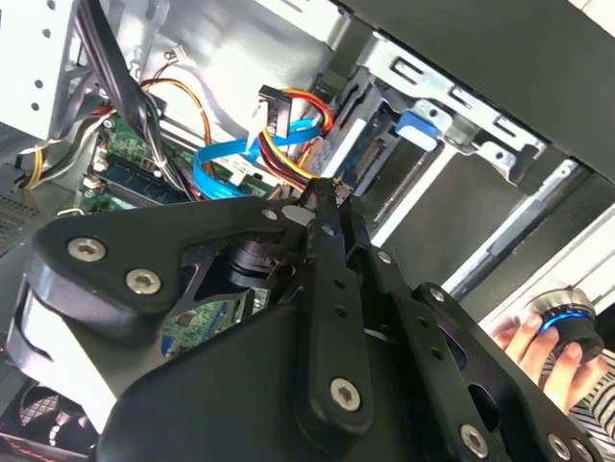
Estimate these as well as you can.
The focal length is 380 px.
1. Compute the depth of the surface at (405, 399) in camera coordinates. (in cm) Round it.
8 centimetres
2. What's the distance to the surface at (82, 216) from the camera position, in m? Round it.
0.08 metres
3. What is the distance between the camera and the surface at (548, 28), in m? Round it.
0.12 metres
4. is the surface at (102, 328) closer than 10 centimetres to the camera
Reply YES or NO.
YES
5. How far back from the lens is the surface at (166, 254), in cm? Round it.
8 centimetres
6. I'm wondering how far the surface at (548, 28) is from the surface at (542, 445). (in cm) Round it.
12 centimetres
